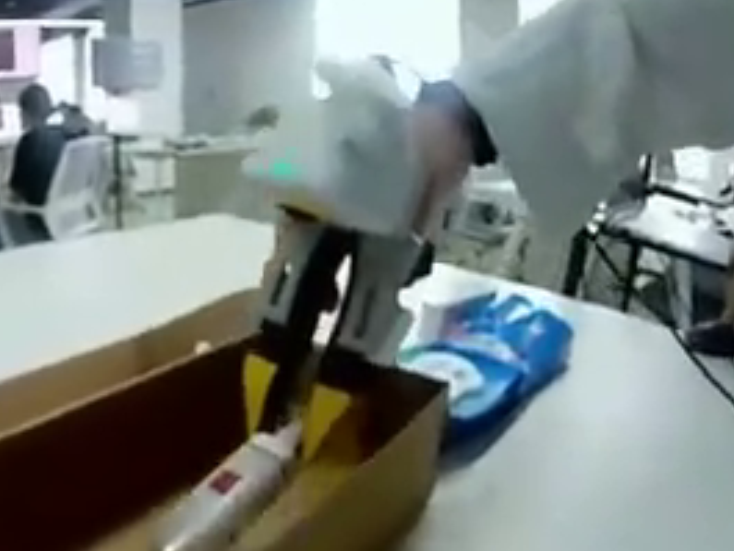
Along the camera's viewing axis, the spot at pixel (81, 438) is twenty-nine centimetres out.
As far as I can tell, the spot at pixel (430, 247) is thirty centimetres from the camera.
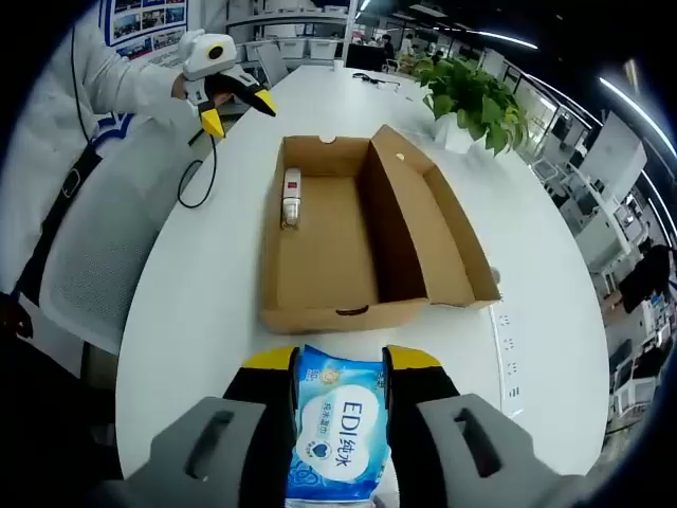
Along the camera's viewing axis, the spot at pixel (287, 257) is thirty centimetres out.
As far as I can tell, the spot at pixel (368, 349) is twenty-five centimetres from the camera.
